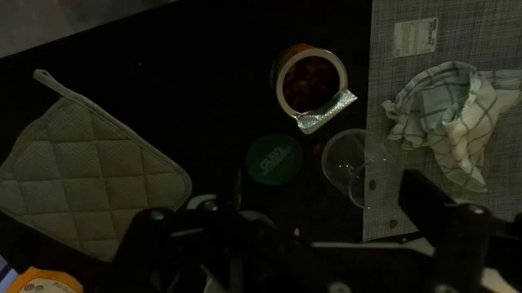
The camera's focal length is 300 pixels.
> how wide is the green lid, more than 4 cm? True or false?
true
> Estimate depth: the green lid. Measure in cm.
44.8 cm
